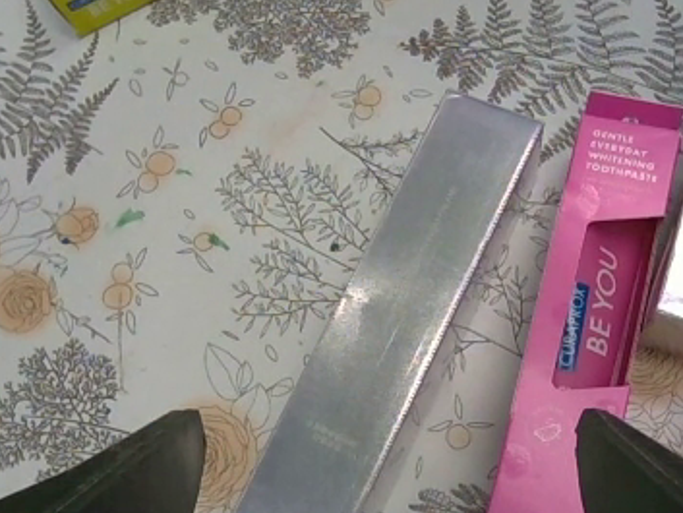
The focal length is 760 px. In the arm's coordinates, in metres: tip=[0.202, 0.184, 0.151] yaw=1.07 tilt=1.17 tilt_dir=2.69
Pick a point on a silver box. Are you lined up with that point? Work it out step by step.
Silver box: pixel (347, 407)
Spot straight below the gripper: (432, 489)
Offset right in the picture ~ -0.025 m
Offset up in the picture ~ 0.022 m
Picture right, in the arm's axes = (cos(yaw), sin(yaw)) = (cos(1.07), sin(1.07)) = (0.480, 0.877)
Picture up, in the arm's axes = (-sin(yaw), cos(yaw)) = (-0.877, 0.480)
Move = offset right * picture right + offset up * picture up = -0.025 * (0.480, 0.877) + 0.022 * (-0.877, 0.480) = (-0.031, -0.011) m
Goal = tip + move = (0.202, 0.184) + (-0.031, -0.011) = (0.171, 0.173) m
Length of the move = sqrt((-0.031)**2 + (-0.011)**2) = 0.033 m
Lined up (within 0.02 m)? 0.033 >= 0.02, so no
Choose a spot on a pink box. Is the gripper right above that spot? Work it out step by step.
Pink box: pixel (593, 291)
Spot straight below the gripper: (432, 489)
Offset right in the picture ~ 0.058 m
Offset up in the picture ~ 0.065 m
Picture right, in the arm's axes = (cos(yaw), sin(yaw)) = (cos(1.07), sin(1.07)) = (0.480, 0.877)
Picture up, in the arm's axes = (-sin(yaw), cos(yaw)) = (-0.877, 0.480)
Move = offset right * picture right + offset up * picture up = 0.058 * (0.480, 0.877) + 0.065 * (-0.877, 0.480) = (-0.029, 0.082) m
Goal = tip + move = (0.202, 0.184) + (-0.029, 0.082) = (0.173, 0.266) m
Length of the move = sqrt((-0.029)**2 + 0.082**2) = 0.087 m
Lined up (within 0.02 m)? 0.087 >= 0.02, so no
